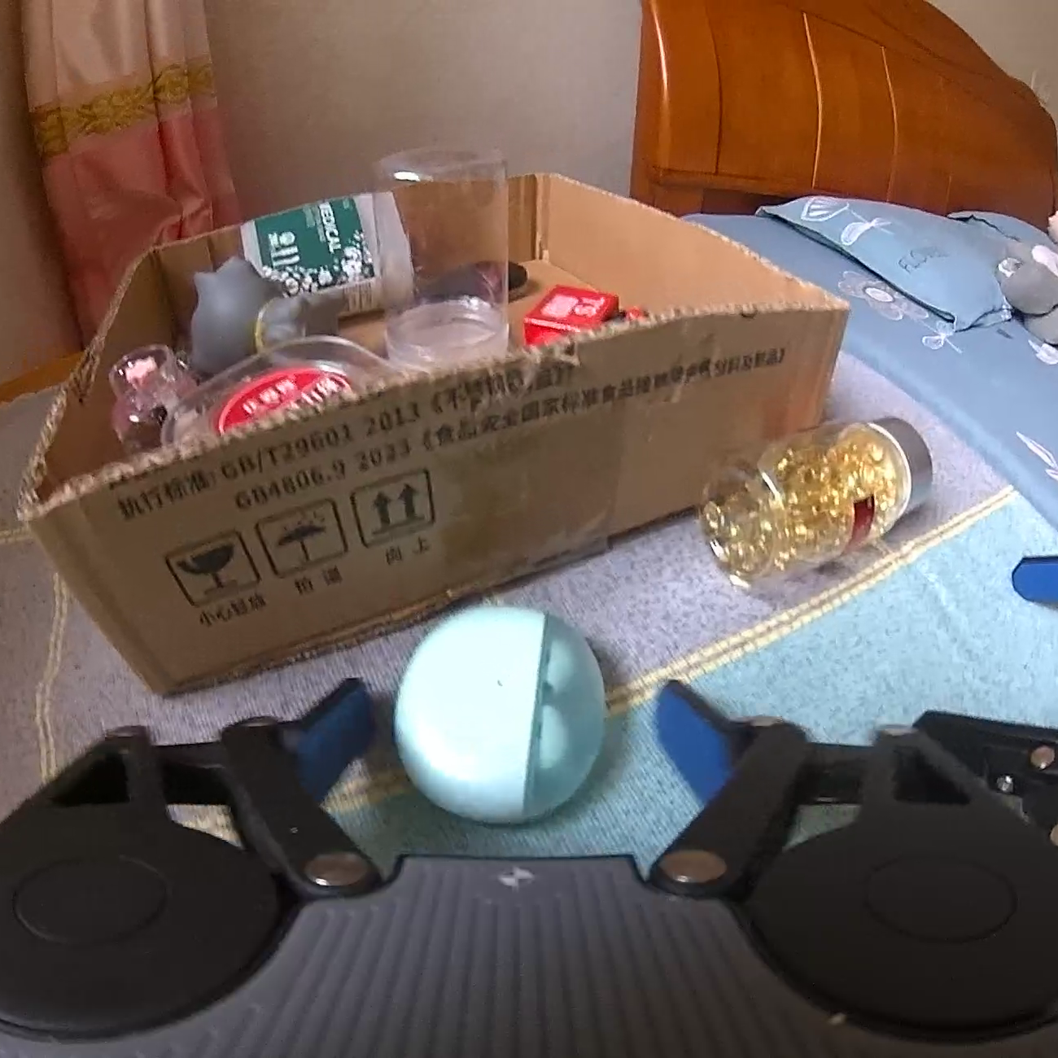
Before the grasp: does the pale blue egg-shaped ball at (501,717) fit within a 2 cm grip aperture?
No.
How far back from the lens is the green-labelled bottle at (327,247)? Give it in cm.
Approximately 26.7 cm.
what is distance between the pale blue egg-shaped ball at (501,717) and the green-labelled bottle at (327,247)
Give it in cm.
Approximately 25.0 cm.
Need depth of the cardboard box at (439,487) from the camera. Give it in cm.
Approximately 15.0 cm.
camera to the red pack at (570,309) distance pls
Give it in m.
Approximately 0.228 m.
